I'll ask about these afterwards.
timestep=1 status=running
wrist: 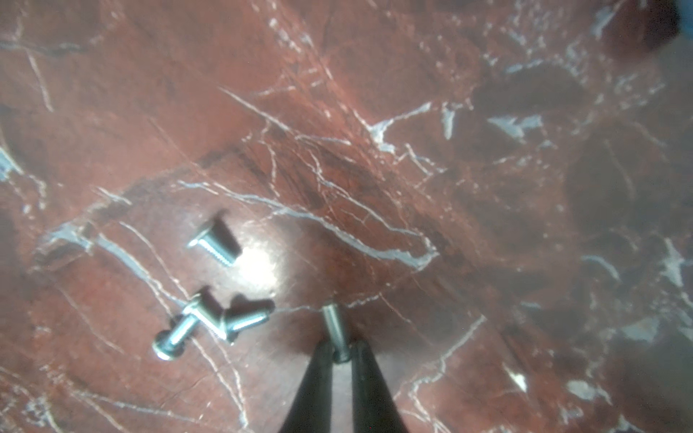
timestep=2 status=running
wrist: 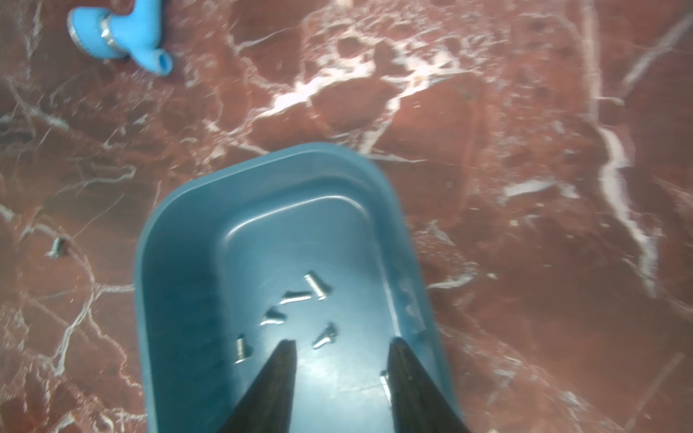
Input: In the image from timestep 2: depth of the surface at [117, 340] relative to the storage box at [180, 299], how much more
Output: approx. 5.8 cm
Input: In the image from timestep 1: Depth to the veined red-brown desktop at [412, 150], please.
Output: approx. 8.1 cm
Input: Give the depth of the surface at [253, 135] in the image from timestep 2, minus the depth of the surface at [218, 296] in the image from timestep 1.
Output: 13.1 cm
